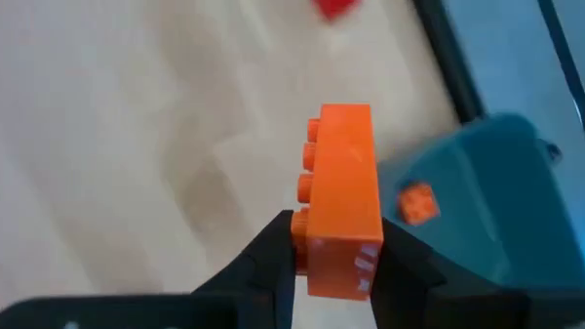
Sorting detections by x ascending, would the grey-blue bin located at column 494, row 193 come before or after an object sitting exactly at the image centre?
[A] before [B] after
B
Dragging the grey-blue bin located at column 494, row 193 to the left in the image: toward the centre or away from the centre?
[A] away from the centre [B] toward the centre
B
